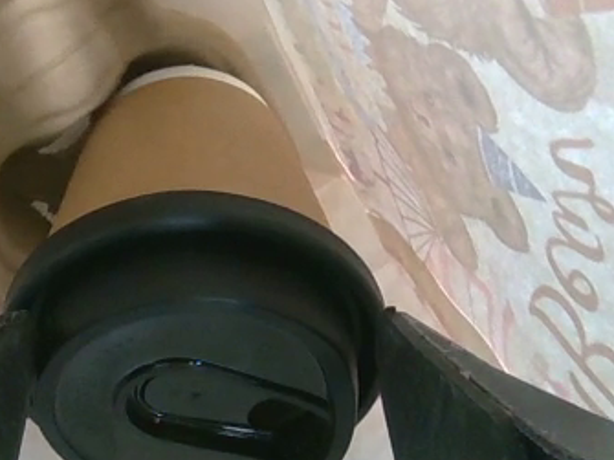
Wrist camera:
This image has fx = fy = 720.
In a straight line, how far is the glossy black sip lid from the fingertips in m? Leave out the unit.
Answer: 0.018
